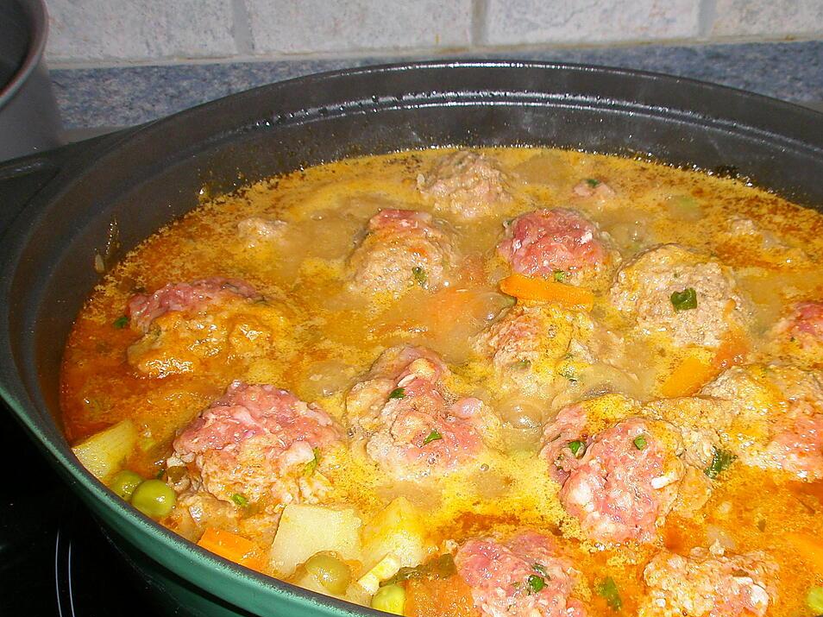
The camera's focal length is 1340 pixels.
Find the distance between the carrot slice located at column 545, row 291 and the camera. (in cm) 39.0 cm
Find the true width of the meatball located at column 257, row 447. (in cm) 4.2 cm
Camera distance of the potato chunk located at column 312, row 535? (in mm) 323 mm
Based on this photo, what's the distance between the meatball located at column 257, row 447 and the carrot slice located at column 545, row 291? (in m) 0.104 m
